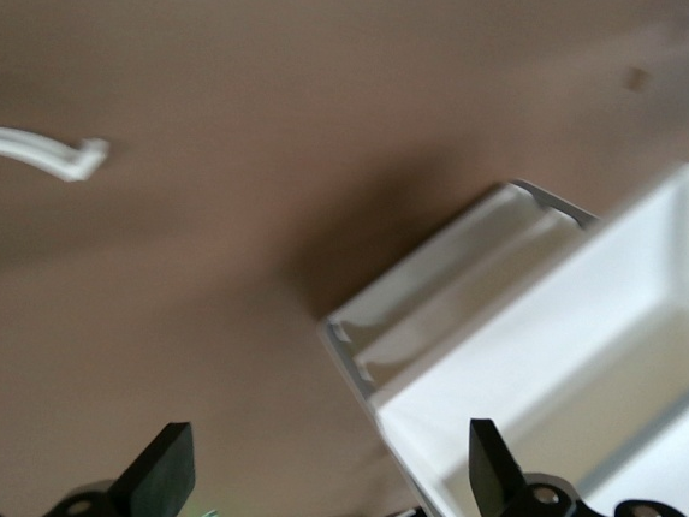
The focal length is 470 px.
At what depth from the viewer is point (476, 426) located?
14.2cm

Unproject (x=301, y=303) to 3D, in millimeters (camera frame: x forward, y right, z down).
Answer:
(483, -44, 46)

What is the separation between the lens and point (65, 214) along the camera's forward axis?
349 millimetres

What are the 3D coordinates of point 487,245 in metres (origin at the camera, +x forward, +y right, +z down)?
(0.509, 0.158, -0.014)

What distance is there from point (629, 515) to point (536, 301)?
0.686 ft

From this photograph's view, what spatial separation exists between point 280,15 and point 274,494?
574 millimetres

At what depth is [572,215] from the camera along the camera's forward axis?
44.7 centimetres

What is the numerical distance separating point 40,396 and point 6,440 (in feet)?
0.175

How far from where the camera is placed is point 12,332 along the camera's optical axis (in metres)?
0.376

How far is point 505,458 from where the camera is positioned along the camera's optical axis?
4.75 inches

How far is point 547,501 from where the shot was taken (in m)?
0.100

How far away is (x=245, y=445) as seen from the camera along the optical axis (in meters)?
0.555

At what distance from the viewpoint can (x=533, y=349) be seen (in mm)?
317

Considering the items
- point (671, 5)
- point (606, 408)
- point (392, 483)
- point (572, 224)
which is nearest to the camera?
point (606, 408)

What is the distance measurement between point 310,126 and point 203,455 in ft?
1.263

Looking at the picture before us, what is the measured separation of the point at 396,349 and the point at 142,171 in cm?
27.5

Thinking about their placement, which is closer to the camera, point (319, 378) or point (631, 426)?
point (631, 426)

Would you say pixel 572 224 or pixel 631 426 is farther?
pixel 572 224

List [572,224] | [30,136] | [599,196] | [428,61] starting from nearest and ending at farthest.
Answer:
[30,136], [428,61], [572,224], [599,196]

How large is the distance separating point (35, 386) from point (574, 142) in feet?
1.964

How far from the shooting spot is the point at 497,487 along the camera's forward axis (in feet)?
0.378

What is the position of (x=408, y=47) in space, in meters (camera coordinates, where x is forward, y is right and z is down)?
(0.392, 0.055, -0.180)

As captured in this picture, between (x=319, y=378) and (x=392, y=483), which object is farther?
(x=392, y=483)
